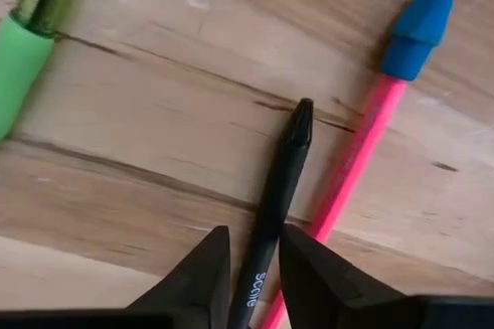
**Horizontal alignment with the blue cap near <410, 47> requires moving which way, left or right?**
Right.

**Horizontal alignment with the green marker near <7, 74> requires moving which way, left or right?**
Left.

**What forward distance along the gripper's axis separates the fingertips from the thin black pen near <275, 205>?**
0.6 centimeters along the approach axis.

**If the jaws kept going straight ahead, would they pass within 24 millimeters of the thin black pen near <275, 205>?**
Yes.

